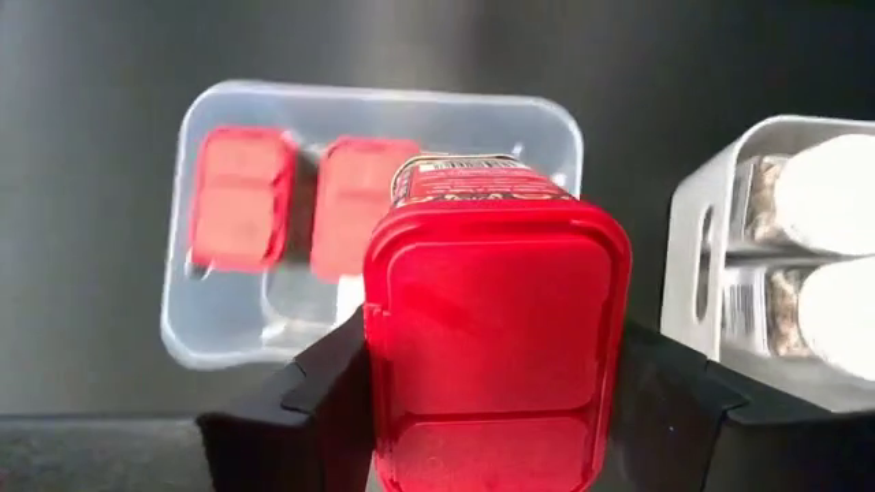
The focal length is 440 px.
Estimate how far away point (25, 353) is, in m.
0.308
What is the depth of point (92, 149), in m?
0.315
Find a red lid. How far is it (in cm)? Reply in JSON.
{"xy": [496, 275], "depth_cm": 7.7}
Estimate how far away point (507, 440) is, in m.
0.087
